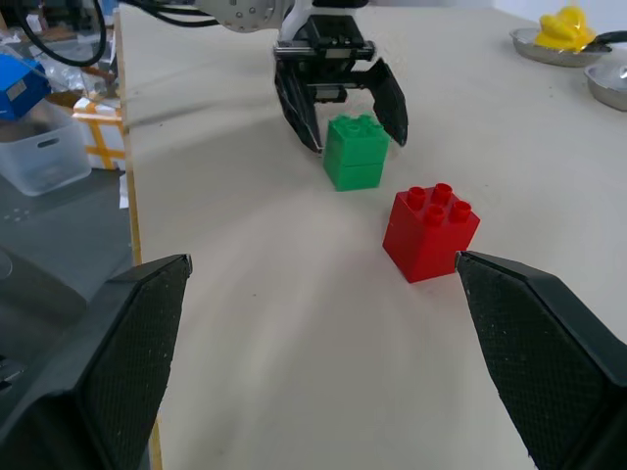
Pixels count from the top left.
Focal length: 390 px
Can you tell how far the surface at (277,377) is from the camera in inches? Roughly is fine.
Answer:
6
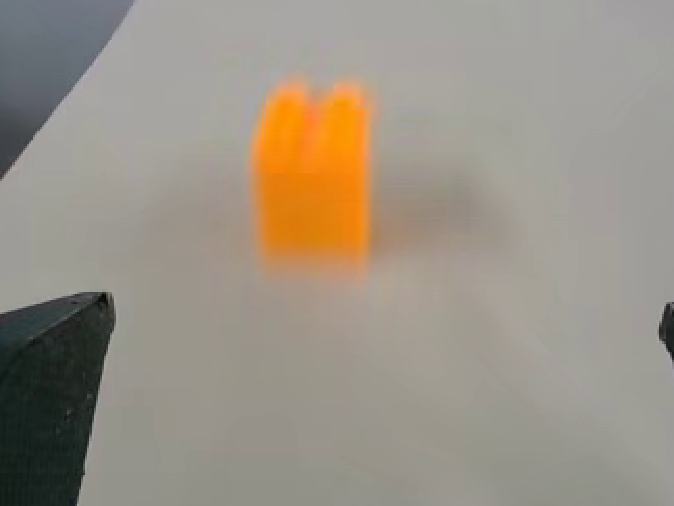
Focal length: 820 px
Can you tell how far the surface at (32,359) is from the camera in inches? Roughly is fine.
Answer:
3
